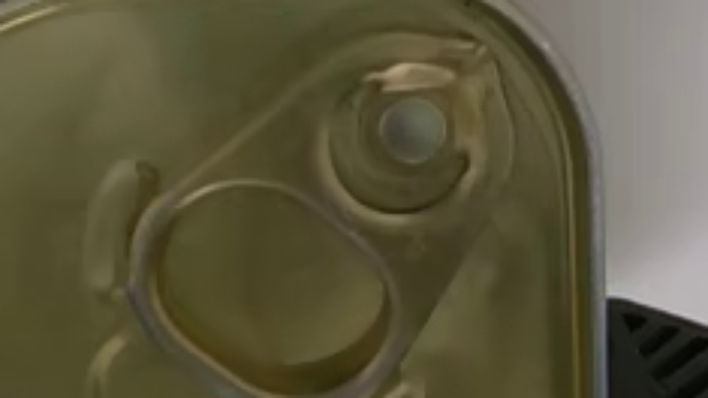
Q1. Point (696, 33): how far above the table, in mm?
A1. 0 millimetres.

